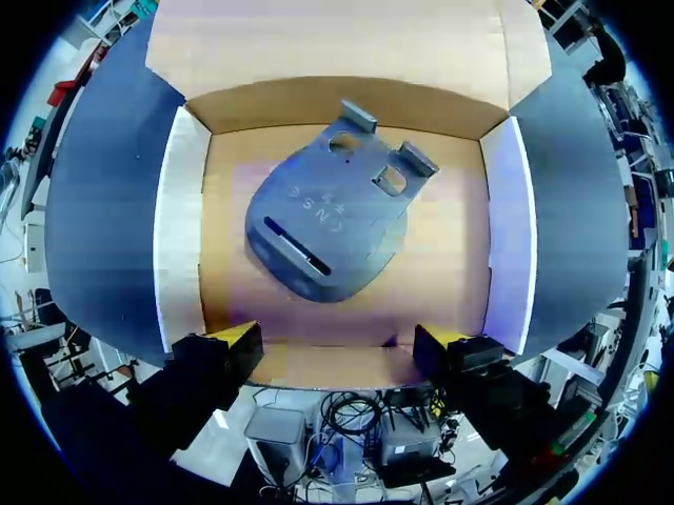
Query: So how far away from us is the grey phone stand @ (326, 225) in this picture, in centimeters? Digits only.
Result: 9.9
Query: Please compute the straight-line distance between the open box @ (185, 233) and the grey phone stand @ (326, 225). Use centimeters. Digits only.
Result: 8.6
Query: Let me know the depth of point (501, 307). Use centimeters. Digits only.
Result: 10.0
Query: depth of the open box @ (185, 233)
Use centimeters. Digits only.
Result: 11.0
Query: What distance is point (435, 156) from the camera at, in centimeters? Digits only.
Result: 11.9
